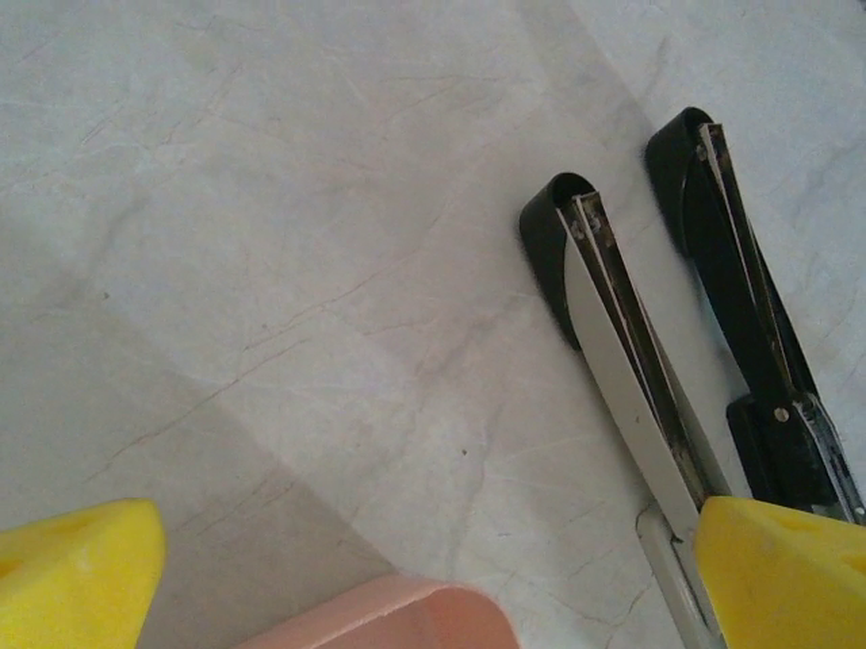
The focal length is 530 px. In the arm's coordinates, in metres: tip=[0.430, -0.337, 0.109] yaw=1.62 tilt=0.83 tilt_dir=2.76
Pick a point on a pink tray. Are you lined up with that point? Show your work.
Pink tray: pixel (395, 628)
Going straight down, the gripper lands at: (316, 507)
Error right in the image ~ 0.027 m
Error up in the image ~ -0.037 m
Image right, in the arm's axes = (cos(yaw), sin(yaw)) = (cos(1.62), sin(1.62)) = (-0.049, 0.999)
Image up, in the arm's axes = (-sin(yaw), cos(yaw)) = (-0.999, -0.049)
Move = error right * image right + error up * image up = 0.027 * (-0.049, 0.999) + (-0.037) * (-0.999, -0.049) = (0.036, 0.029) m
Target = tip + move = (0.430, -0.337) + (0.036, 0.029) = (0.466, -0.308) m
Length of the move = sqrt(0.036**2 + 0.029**2) = 0.046 m
Lined up (within 0.02 m)? 0.046 >= 0.02, so no
